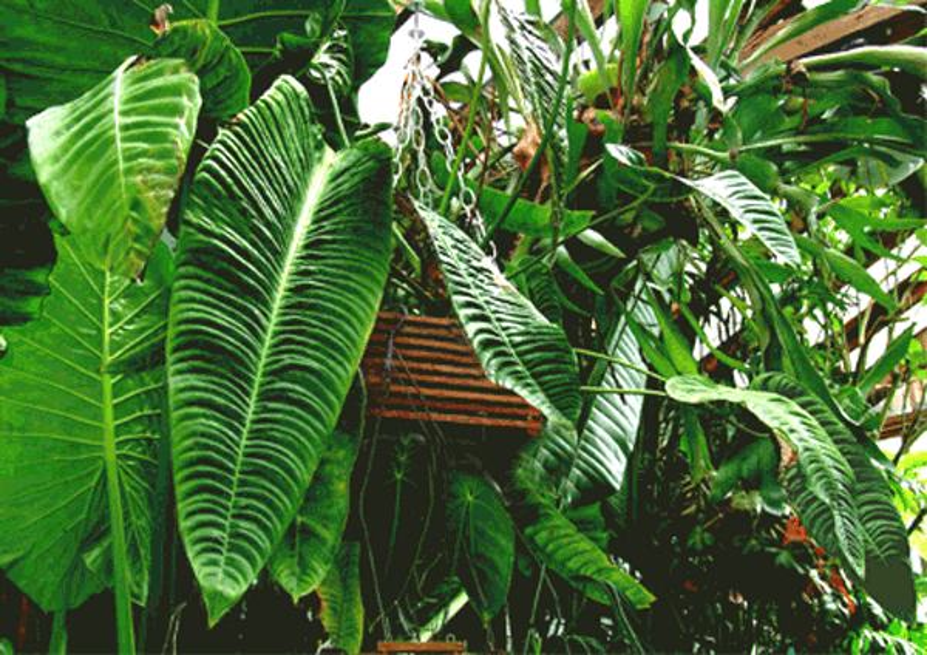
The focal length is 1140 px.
the hanging planter near [436, 377] camera depth: 6 feet
